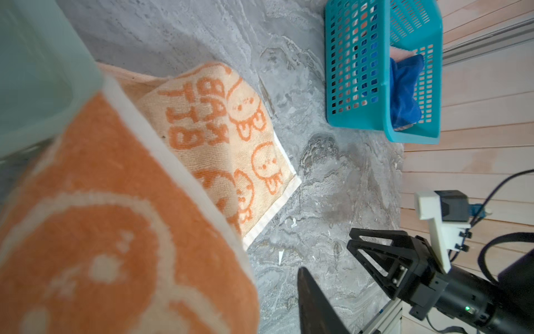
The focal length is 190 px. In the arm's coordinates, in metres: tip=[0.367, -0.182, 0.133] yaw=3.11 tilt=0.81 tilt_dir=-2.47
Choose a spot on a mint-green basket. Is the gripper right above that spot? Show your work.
Mint-green basket: at (360, 22)
Spot straight below the gripper: (185, 229)
Error right in the image ≈ 0.202 m
Error up in the image ≈ 0.245 m
Image right, in the arm's axes = (cos(yaw), sin(yaw)) = (cos(3.11), sin(3.11)) = (-1.000, 0.032)
Image up, in the arm's axes = (-sin(yaw), cos(yaw)) = (-0.032, -1.000)
Move = error right × image right + error up × image up = 0.202 × (-1.000, 0.032) + 0.245 × (-0.032, -1.000) = (-0.210, -0.239) m
Target = tip + move = (0.367, -0.182) + (-0.210, -0.239) = (0.157, -0.421) m
Distance to move = √((-0.210)² + (-0.239)²) = 0.318 m
Lined up (within 0.02 m)? 0.318 ≥ 0.02, so no
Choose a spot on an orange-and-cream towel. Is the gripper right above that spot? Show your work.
Orange-and-cream towel: at (204, 112)
Spot straight below the gripper: (185, 229)
Error right in the image ≈ 0.007 m
Error up in the image ≈ 0.103 m
Image right, in the arm's axes = (cos(yaw), sin(yaw)) = (cos(3.11), sin(3.11)) = (-1.000, 0.032)
Image up, in the arm's axes = (-sin(yaw), cos(yaw)) = (-0.032, -1.000)
Move = error right × image right + error up × image up = 0.007 × (-1.000, 0.032) + 0.103 × (-0.032, -1.000) = (-0.010, -0.103) m
Target = tip + move = (0.367, -0.182) + (-0.010, -0.103) = (0.357, -0.285) m
Distance to move = √((-0.010)² + (-0.103)²) = 0.103 m
Lined up (within 0.02 m)? 0.103 ≥ 0.02, so no
